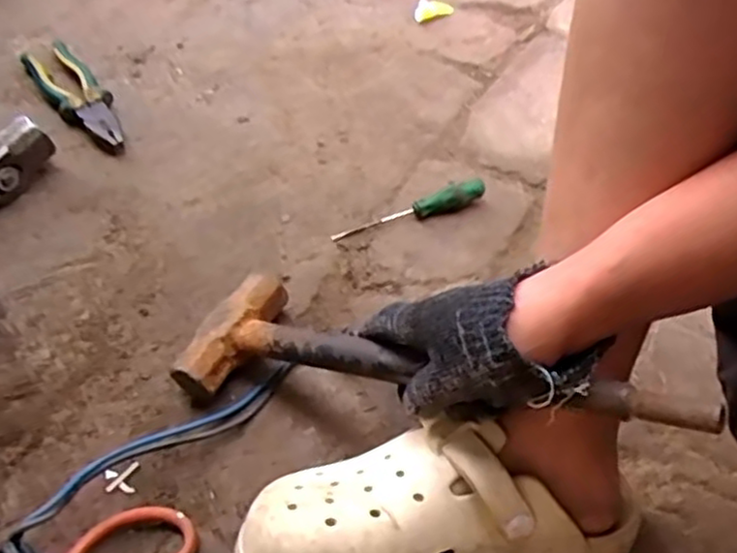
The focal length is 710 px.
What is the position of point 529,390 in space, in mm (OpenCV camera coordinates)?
(80, 57, 350)

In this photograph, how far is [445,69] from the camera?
2.569 feet

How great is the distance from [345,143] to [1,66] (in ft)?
1.302

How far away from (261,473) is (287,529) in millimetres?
122

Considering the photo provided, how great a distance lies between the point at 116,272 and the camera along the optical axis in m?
0.606

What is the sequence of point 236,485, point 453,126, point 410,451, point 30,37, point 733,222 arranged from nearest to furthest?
1. point 733,222
2. point 410,451
3. point 236,485
4. point 453,126
5. point 30,37

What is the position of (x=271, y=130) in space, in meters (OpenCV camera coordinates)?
(-0.098, -0.148, 0.718)

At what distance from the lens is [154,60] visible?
2.588 feet

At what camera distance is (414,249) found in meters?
0.625

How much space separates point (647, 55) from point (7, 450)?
48.4 cm

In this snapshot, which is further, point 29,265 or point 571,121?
point 29,265

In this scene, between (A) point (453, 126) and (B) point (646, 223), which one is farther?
(A) point (453, 126)

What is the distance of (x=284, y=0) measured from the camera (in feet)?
2.859

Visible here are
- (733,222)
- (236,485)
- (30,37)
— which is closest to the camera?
(733,222)

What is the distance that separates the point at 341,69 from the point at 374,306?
316mm

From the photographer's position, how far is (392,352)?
434 millimetres

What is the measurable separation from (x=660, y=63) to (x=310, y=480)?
0.960 feet

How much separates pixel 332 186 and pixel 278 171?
0.056 metres

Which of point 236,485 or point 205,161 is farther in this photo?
point 205,161

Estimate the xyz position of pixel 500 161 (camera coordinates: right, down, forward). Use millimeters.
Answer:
(131, -114, 697)

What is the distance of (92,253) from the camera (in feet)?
2.033

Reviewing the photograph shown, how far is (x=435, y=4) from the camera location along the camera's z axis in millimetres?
850

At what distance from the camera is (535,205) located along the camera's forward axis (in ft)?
2.174
